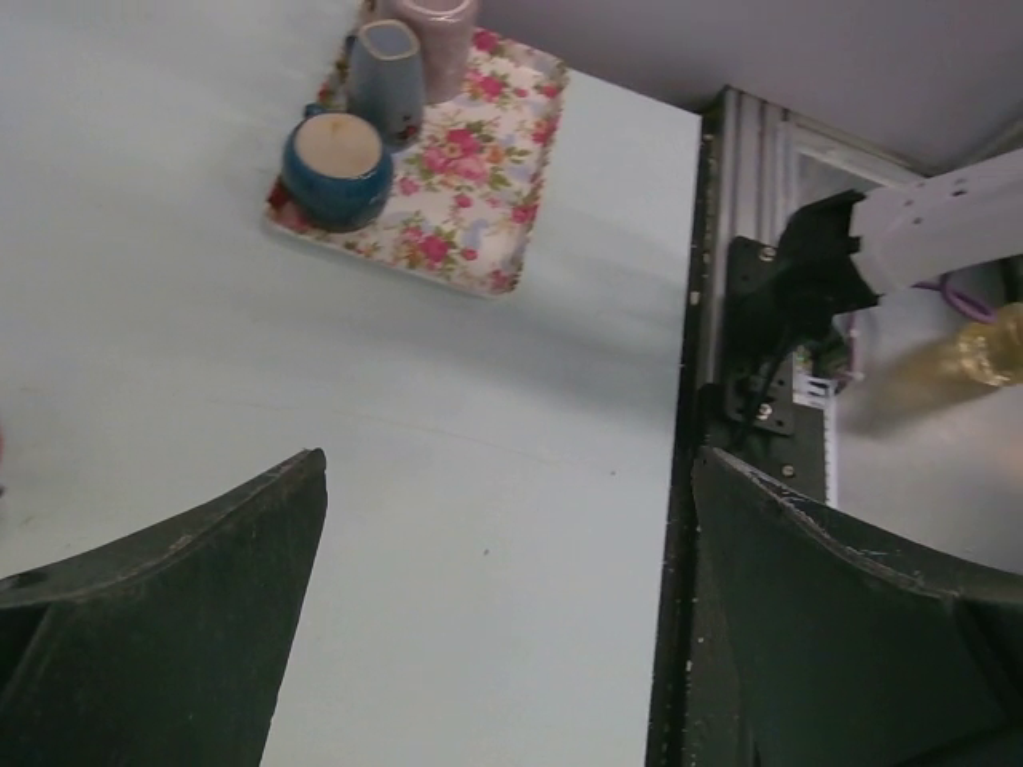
Question: In a per-half count of items, which half's total, right or left, does the mug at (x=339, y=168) not add to?
Options: left | right
Answer: right

Question: To move the mug to the centre of the picture, should it be slid left or right?
Options: right | left
Answer: right

